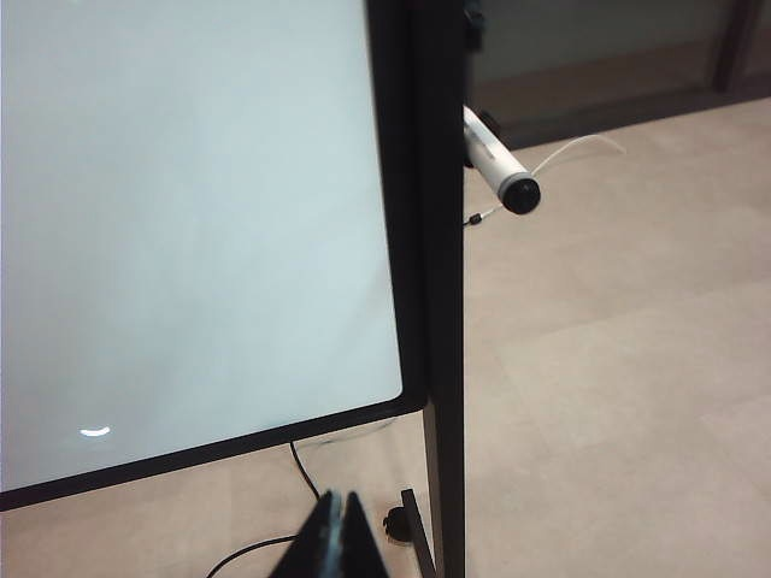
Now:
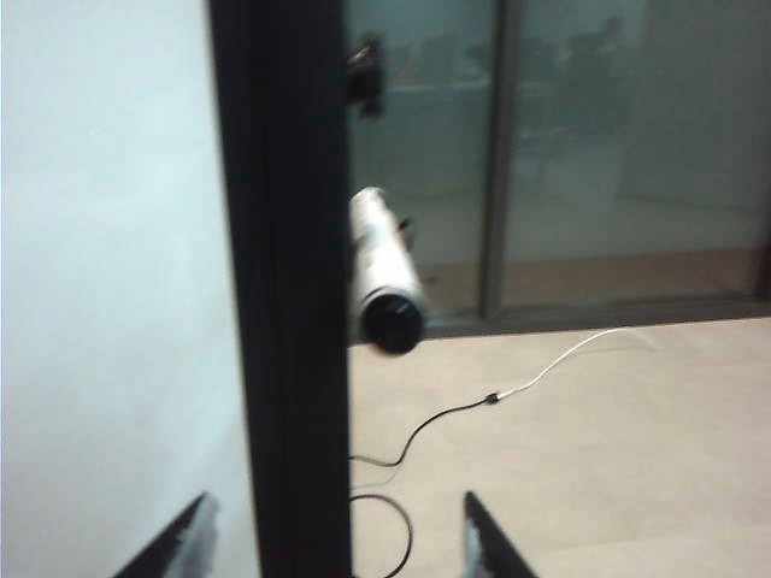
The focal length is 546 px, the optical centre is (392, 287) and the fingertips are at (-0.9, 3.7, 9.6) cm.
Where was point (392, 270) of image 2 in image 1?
[511, 161]
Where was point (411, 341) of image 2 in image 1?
[535, 205]
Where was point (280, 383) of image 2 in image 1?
[418, 240]
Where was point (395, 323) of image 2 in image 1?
[527, 197]
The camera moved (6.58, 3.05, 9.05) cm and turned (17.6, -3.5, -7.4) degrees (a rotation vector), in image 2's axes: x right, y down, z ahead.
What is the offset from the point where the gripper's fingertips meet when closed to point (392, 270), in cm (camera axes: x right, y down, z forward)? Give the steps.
Match in image 1: (511, 161)
Lens distortion: small
With the camera's turn undone = (511, 161) rotated by (-17.6, 3.5, 7.4) degrees = (548, 348)
Shift in x = 548 − 392 = 156 px
Pixels from centre = 548 − 392 = 156 px
Depth = (focal length × move right − pixels from centre × move ahead) ÷ shift = (546 × 6.58 − 156 × 9.05) ÷ 156 = (3592.68 − 1411.8) ÷ 156 = 2180.88 ÷ 156 = 14.0 cm
Right of the camera = (x − centre x) × depth ÷ focal length = (392 − 392) × 14.0 ÷ 546 = 0.0 cm
Down from the camera = (y − centre y) × depth ÷ focal length = (270 − 287) × 14.0 ÷ 546 = -0.4 cm
Offset = (right, down, depth) − fingertips = (0.0, -0.4, 14.0) − (-0.9, 3.7, 9.6) = (0.9, -4.1, 4.4) cm
Between the fingers? no
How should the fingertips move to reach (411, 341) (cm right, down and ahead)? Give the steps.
Match in image 1: (535, 205)
Lens distortion: small
With the camera's turn undone = (535, 205) rotated by (-17.6, 3.5, 7.4) degrees = (571, 396)
Shift in x = 571 − 411 = 160 px
Pixels from centre = 571 − 392 = 179 px
Depth = (focal length × move right − pixels from centre × move ahead) ÷ shift = (546 × 6.58 − 179 × 9.05) ÷ 160 = (3592.68 − 1619.95) ÷ 160 = 1972.73 ÷ 160 = 12.3 cm
Right of the camera = (x − centre x) × depth ÷ focal length = (411 − 392) × 12.3 ÷ 546 = 0.4 cm
Down from the camera = (y − centre y) × depth ÷ focal length = (341 − 287) × 12.3 ÷ 546 = 1.2 cm
Offset = (right, down, depth) − fingertips = (0.4, 1.2, 12.3) − (-0.9, 3.7, 9.6) = (1.3, -2.5, 2.7) cm
Between the fingers? no
